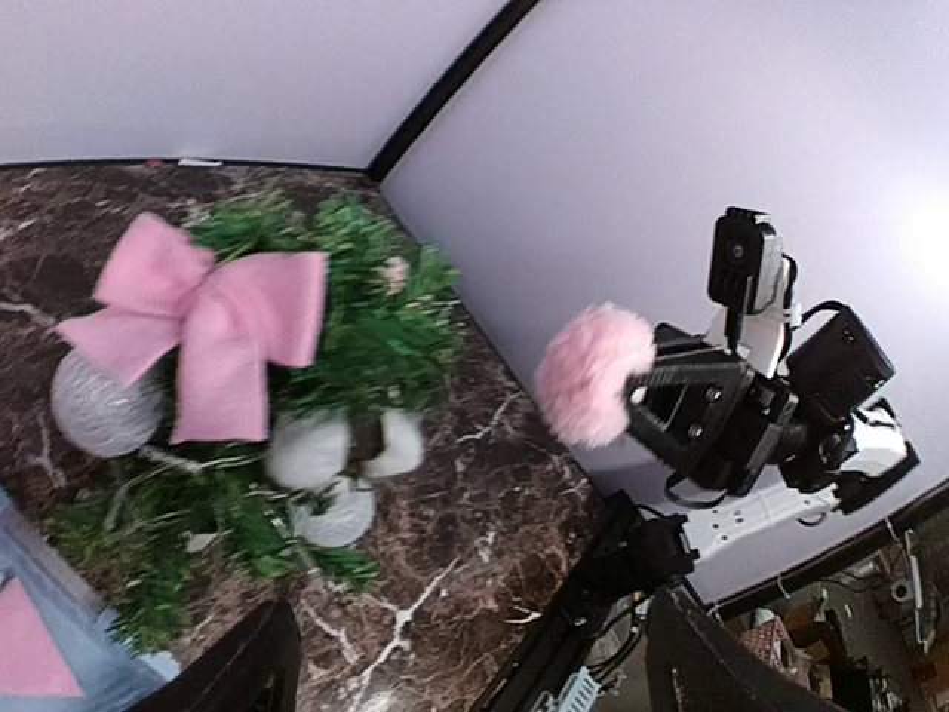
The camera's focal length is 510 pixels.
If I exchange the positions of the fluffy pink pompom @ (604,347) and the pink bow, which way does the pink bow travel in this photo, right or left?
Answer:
right
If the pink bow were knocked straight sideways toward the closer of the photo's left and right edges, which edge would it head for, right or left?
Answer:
left
